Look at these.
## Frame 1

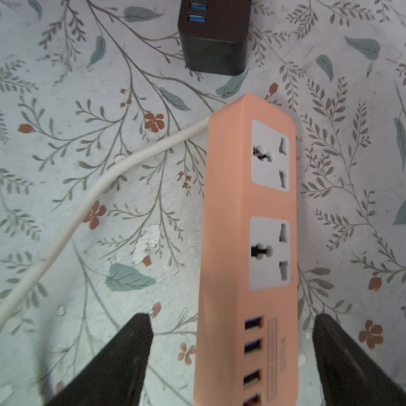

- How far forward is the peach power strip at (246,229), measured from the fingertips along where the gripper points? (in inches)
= 1.4
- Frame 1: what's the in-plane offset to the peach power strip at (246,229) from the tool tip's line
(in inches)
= 0.3 right; 0.9 up
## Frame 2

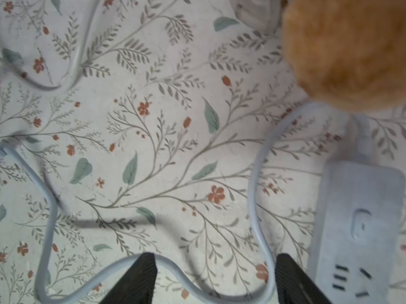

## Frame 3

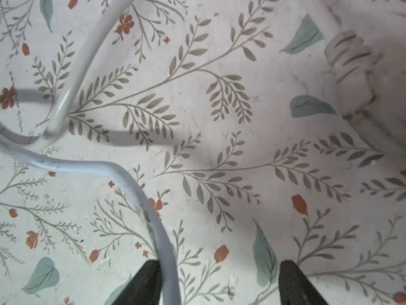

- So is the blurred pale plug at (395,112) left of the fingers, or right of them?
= right
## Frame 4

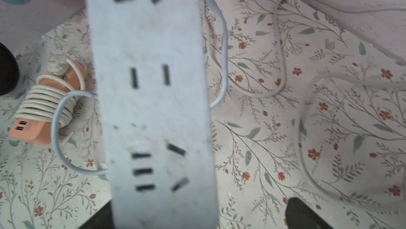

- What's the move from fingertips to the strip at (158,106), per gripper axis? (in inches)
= 0.7 left; 2.3 up; 0.1 back
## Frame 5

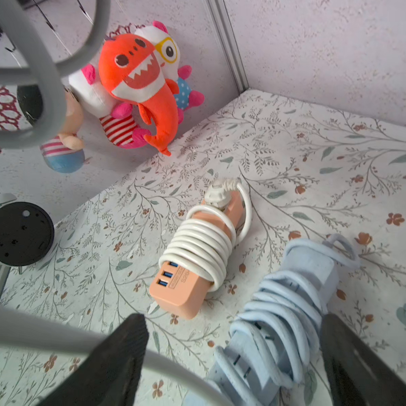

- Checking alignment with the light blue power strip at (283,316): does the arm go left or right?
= right
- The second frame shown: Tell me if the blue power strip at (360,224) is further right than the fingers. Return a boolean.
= True
